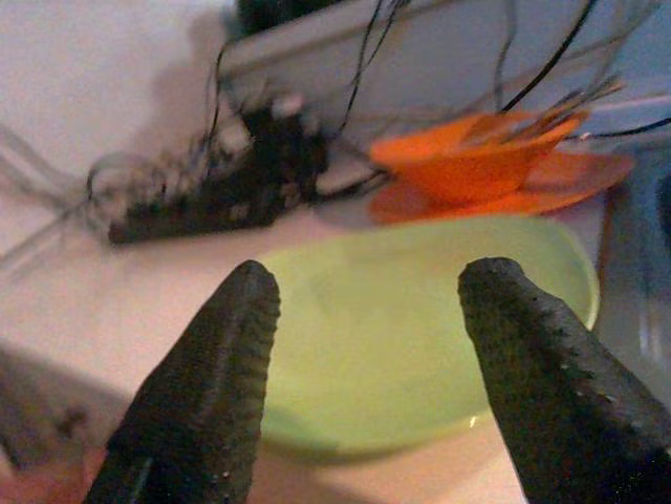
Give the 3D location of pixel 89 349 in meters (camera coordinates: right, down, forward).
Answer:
(-0.191, 0.073, 0.328)

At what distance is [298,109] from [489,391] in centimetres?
59.9

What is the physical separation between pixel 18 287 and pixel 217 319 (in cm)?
55.5

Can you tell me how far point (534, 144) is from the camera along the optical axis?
32.0 centimetres

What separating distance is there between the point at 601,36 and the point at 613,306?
1.257ft

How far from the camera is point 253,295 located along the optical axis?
8.4cm

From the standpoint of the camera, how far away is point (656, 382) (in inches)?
6.48

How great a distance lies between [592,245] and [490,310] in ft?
0.760

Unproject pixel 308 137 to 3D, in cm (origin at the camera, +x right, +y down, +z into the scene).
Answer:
(-4.0, -17.6, 63.0)

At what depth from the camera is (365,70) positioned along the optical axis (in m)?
0.612

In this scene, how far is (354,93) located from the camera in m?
0.640

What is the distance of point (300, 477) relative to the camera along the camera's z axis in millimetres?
170

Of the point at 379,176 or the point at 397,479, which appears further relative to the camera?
the point at 379,176

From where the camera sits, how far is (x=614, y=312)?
8.10 inches

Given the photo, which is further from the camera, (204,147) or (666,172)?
(204,147)

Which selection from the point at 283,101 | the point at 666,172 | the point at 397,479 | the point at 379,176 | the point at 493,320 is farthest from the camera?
the point at 283,101

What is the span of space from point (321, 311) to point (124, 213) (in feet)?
1.365

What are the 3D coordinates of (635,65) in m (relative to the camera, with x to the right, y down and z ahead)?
(0.325, -0.205, 0.451)

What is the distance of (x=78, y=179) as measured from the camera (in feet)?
1.997

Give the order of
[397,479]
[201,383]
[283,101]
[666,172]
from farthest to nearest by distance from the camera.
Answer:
[283,101], [666,172], [397,479], [201,383]

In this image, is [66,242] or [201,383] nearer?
[201,383]

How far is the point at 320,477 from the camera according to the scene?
0.165 m

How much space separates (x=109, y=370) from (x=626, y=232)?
0.366 metres
